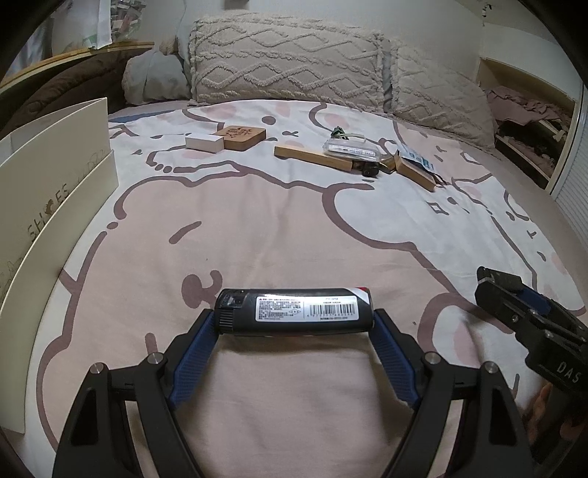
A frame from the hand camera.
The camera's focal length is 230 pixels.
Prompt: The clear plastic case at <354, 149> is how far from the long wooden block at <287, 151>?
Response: approximately 82mm

